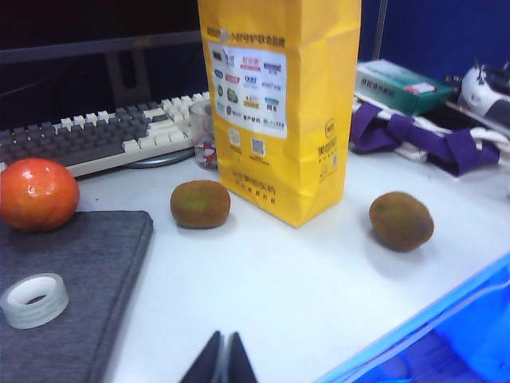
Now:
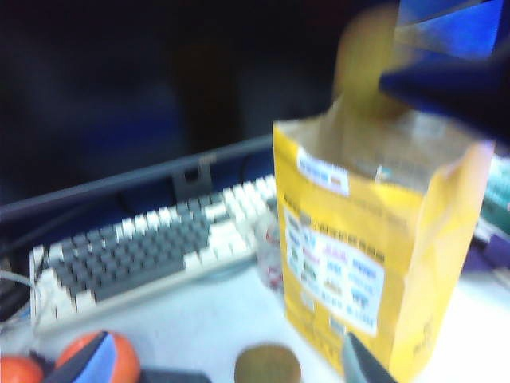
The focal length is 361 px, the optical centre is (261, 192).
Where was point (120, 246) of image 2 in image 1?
[59, 135]
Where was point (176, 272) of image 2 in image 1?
[116, 154]
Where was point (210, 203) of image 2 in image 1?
[149, 108]
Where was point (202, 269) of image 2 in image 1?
[141, 153]
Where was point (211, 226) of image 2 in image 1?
[150, 123]
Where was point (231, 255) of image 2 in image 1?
[169, 143]
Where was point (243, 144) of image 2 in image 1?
[176, 34]
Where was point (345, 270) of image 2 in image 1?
[259, 78]
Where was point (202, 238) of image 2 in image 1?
[140, 130]
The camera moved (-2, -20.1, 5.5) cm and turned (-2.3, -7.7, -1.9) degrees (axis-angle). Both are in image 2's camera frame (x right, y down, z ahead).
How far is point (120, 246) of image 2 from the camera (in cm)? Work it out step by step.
Match in image 1: (59, 135)
Lens distortion: small
With the camera's turn undone = (59, 135) rotated by (2.3, 7.7, 1.9) degrees = (119, 118)
Disparity in y = 118 - 246 = -128 px
Pixels from centre = 118 - 192 = -74 px
Depth = (focal length * move down - pixels from centre * move ahead) / disparity = (361 * (-20.1) - (-74) * 5.5) / (-128) = (-7256.1 - (-407)) / (-128) = -6849.1 / (-128) = 53.5 cm
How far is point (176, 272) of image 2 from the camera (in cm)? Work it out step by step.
Match in image 1: (116, 154)
Lens distortion: small
With the camera's turn undone = (116, 154) rotated by (2.3, 7.7, 1.9) degrees = (171, 137)
Disparity in y = 137 - 272 = -135 px
Pixels from centre = 137 - 192 = -55 px
Depth = (focal length * move down - pixels from centre * move ahead) / disparity = (361 * (-20.1) - (-55) * 5.5) / (-135) = (-7256.1 - (-302.5)) / (-135) = -6953.6 / (-135) = 51.5 cm
